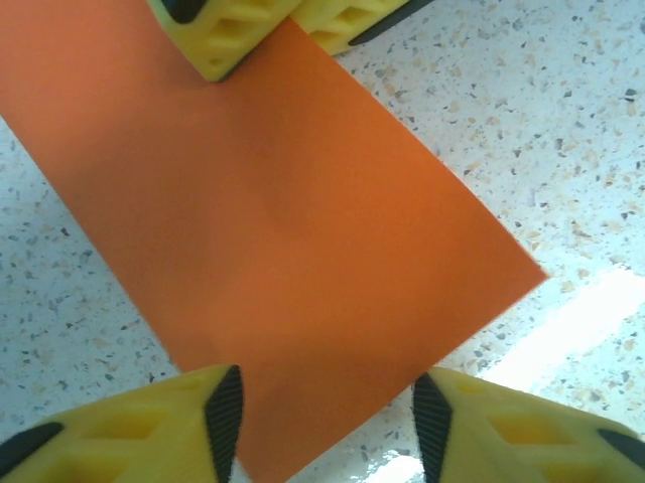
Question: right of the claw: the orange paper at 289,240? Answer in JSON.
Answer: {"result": false}

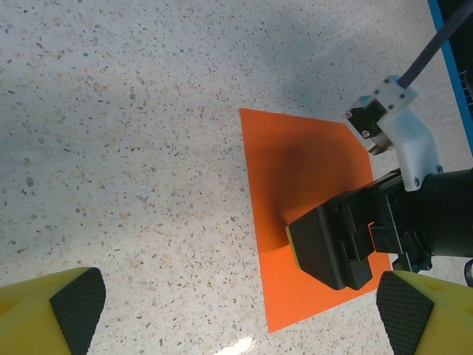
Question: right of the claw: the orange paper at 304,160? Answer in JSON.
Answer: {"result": true}

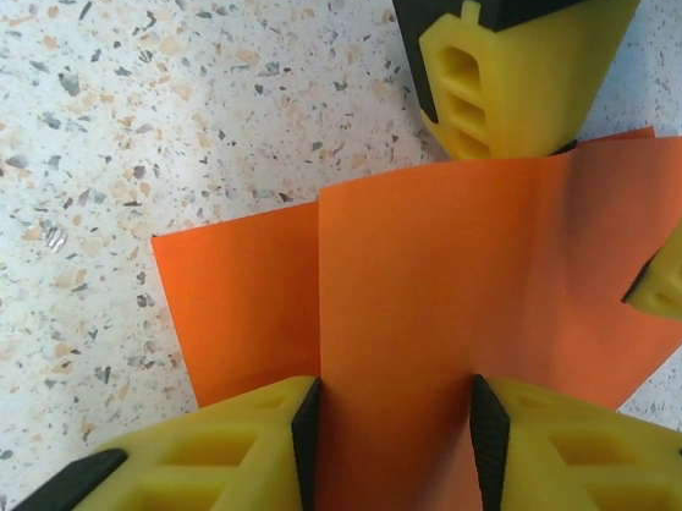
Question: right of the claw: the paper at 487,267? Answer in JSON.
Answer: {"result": true}

